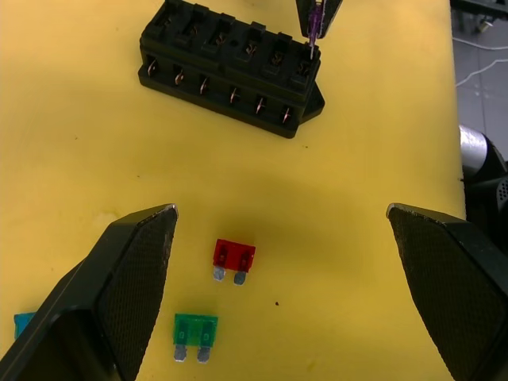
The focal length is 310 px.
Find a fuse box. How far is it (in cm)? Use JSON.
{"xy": [231, 67], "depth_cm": 15.4}
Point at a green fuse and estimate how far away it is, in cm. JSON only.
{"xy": [196, 330], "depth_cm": 12.7}
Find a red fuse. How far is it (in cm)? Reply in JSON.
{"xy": [234, 255], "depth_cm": 14.0}
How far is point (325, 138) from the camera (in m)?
0.17
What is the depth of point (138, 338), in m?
0.07
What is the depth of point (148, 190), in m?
0.15
